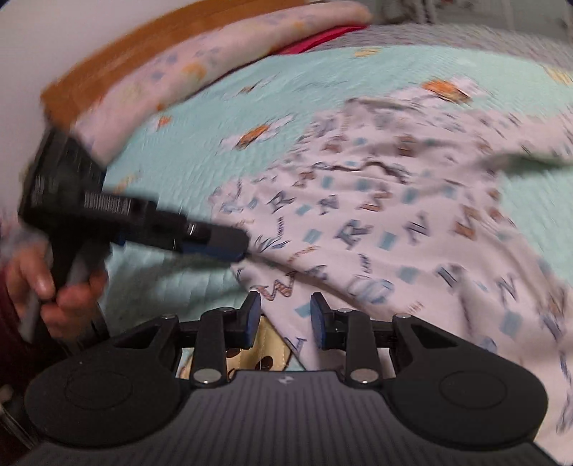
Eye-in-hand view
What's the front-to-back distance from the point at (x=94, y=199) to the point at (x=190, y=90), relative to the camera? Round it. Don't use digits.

twenty-nine inches

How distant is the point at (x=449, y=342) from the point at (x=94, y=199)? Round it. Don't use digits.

eight inches

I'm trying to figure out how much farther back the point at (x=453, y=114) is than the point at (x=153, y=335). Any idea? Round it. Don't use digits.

eight inches

